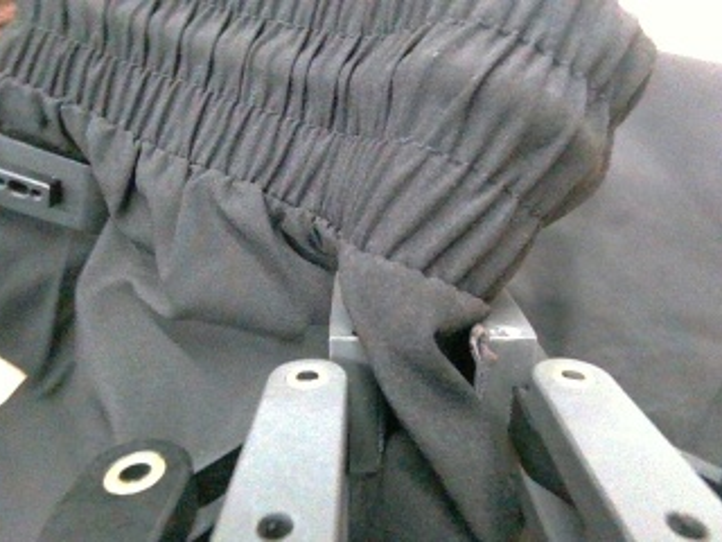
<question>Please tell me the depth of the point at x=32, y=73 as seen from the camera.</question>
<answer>Around 15.1 centimeters.</answer>
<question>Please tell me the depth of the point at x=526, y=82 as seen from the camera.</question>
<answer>Around 7.4 centimeters.</answer>
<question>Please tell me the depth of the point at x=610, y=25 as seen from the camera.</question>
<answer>Around 7.4 centimeters.</answer>
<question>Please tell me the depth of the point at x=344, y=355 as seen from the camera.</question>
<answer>Around 7.8 centimeters.</answer>
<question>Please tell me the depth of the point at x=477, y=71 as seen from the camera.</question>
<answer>Around 7.5 centimeters.</answer>
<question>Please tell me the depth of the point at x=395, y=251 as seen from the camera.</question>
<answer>Around 8.3 centimeters.</answer>
